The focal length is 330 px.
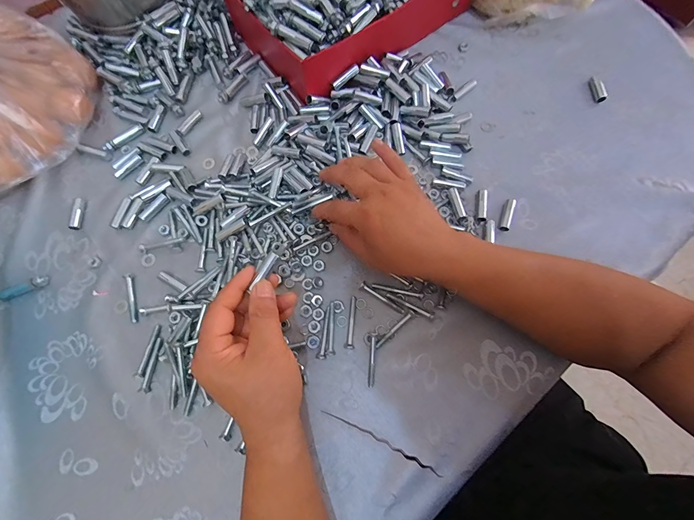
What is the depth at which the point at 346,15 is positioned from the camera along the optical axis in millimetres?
378

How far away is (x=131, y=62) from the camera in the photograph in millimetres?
461

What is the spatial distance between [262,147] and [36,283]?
0.303 meters

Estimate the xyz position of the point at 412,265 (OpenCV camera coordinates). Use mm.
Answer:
(62, 5, 310)

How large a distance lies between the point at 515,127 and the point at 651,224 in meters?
0.197

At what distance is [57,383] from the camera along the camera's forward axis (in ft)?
1.130

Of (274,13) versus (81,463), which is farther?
(274,13)

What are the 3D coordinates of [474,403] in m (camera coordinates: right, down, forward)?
(0.129, 0.145, 0.330)

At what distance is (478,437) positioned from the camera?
0.322 metres

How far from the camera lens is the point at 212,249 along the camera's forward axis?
380 millimetres

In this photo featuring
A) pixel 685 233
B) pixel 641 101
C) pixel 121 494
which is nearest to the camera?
pixel 121 494

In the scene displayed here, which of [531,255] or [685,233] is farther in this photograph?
[685,233]

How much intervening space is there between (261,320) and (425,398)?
0.189 m

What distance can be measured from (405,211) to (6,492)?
0.473 meters

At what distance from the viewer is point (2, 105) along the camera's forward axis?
351mm

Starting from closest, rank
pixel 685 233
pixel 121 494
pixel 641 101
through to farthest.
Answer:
pixel 121 494
pixel 685 233
pixel 641 101

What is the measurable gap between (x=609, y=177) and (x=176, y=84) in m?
0.581

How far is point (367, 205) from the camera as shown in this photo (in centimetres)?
31.3

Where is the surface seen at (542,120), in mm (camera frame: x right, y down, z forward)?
(257, -183, 429)

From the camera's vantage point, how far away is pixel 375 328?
1.154ft

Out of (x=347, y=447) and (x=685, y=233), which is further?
(x=685, y=233)

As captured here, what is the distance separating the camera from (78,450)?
326 millimetres

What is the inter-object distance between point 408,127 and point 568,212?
0.718ft
